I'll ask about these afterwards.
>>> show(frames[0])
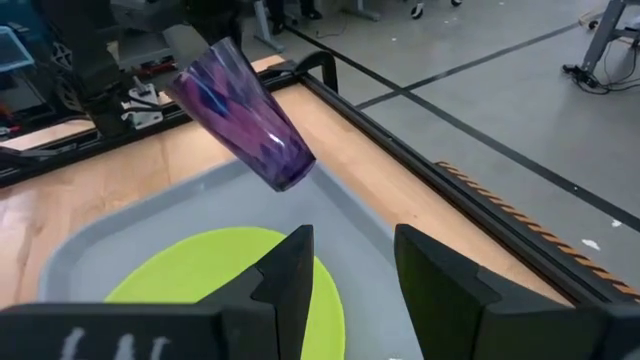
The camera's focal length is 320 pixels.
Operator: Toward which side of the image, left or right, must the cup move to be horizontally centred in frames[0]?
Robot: Right.
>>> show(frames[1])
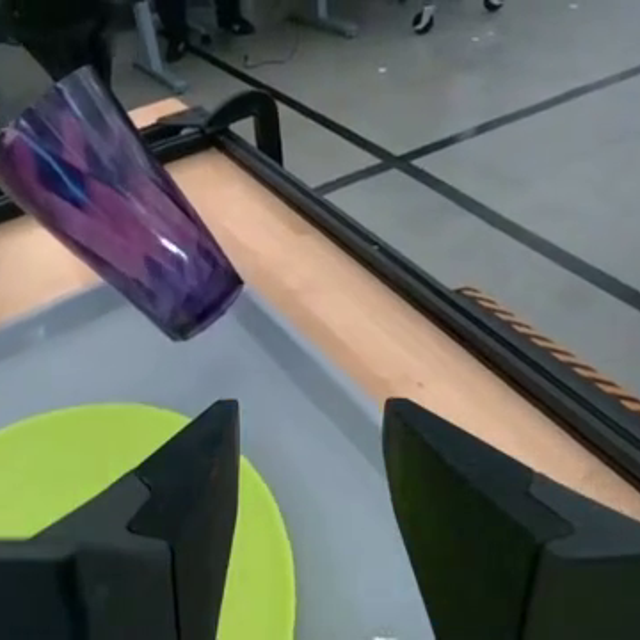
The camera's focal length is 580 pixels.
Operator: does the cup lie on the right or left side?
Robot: Left.
